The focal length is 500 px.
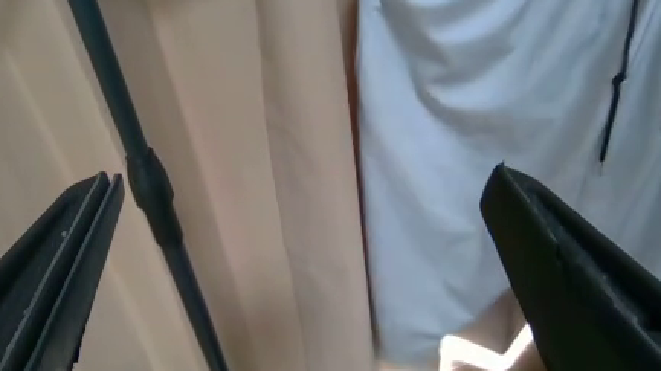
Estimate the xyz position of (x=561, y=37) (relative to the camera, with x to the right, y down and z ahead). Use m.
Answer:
(0.213, -0.138, 0.504)

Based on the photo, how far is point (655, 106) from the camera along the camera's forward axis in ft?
1.55

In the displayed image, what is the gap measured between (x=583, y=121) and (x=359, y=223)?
30.4cm

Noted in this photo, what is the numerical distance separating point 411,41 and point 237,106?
0.739ft

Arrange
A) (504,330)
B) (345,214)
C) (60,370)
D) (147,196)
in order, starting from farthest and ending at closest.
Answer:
(504,330) → (345,214) → (147,196) → (60,370)

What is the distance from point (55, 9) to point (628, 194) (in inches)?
22.89

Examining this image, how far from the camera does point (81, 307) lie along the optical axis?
0.390ft

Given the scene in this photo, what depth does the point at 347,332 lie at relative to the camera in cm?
84.1

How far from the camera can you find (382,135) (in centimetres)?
69.7

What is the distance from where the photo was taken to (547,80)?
53.4 centimetres

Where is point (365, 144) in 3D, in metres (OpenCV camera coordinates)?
(0.046, -0.058, 0.720)

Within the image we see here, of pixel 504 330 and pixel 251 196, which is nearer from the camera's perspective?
pixel 251 196

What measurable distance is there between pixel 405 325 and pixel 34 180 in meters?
0.63

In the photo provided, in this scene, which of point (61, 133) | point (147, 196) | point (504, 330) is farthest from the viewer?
point (504, 330)

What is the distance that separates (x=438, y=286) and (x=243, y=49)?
1.519 ft

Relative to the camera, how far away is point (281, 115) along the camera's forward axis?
622 millimetres

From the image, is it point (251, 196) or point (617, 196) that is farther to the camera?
point (251, 196)

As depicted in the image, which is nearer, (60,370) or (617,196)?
(60,370)

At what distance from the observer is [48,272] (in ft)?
0.34

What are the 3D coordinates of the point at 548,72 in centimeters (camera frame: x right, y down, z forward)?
(21.2, -11.1, 52.9)

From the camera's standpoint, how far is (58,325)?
10.4 cm

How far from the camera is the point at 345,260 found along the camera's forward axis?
74.3 centimetres

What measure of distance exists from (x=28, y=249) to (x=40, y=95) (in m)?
0.48
